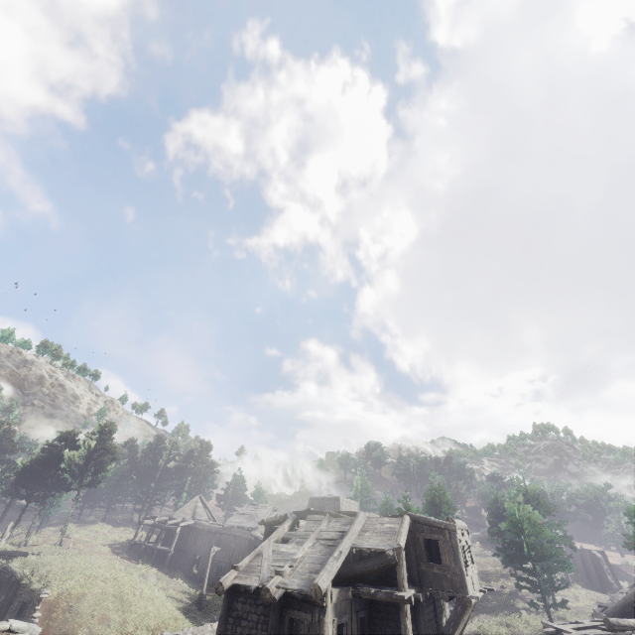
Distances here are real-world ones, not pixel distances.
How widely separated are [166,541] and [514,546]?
4081 centimetres

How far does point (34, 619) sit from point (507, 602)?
40483 millimetres

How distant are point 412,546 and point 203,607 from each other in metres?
26.0

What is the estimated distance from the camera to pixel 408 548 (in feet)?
52.6

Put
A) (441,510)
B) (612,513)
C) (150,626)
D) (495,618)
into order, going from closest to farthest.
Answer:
(150,626) → (495,618) → (441,510) → (612,513)

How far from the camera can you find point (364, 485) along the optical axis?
2121 inches

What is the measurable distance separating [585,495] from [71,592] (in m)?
93.6

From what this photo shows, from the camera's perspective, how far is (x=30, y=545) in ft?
118

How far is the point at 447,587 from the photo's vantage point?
14.8m

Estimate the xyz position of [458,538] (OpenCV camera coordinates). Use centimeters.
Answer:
(714, 1115, 1603)

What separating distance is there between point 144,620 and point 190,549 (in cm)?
1953

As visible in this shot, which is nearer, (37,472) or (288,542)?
(288,542)

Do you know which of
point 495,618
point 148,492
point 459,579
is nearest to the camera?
point 459,579

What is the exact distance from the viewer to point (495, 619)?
27.9 metres

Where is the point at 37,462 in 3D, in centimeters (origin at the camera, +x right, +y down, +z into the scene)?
(-3391, 1758, 3841)

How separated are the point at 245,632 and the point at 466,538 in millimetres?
12647

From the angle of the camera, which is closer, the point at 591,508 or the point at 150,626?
the point at 150,626

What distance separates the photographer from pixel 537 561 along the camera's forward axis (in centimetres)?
2616

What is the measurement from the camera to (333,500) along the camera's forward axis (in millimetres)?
36750

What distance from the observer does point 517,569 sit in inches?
1049

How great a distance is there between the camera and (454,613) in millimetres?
14141

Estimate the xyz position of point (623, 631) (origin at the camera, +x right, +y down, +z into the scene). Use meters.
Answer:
(13.98, 14.34, 14.50)
